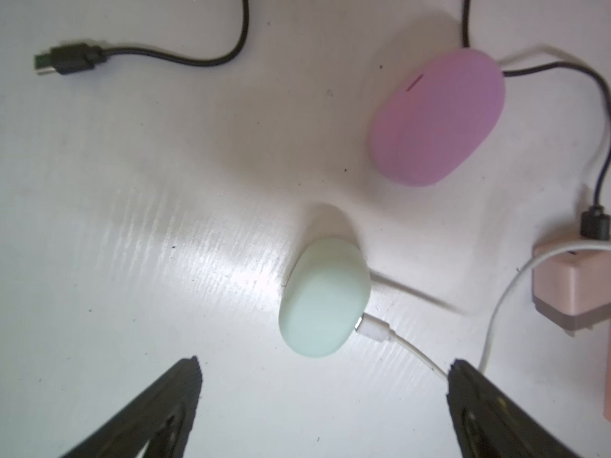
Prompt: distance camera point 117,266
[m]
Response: 0.138 meters

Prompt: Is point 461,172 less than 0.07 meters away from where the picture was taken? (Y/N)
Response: N

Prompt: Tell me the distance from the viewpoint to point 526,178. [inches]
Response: 5.4 inches

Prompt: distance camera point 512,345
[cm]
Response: 17.5 centimeters

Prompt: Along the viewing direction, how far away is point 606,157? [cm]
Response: 13.6 centimeters

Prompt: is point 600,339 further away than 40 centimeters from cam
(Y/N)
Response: N

